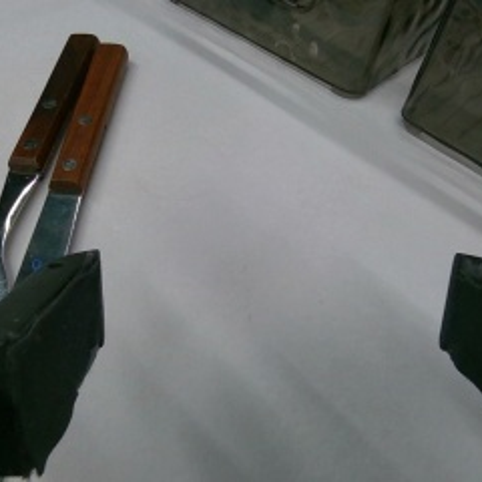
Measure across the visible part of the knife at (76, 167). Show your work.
Real span ≈ 1.4 cm
Endpoints: (56, 160), (90, 172)
Apparent span = √((90 − 56)² + (172 − 160)²) = 36 px
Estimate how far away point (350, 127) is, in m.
0.204
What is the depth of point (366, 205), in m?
0.175
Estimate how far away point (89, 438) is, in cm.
11.9
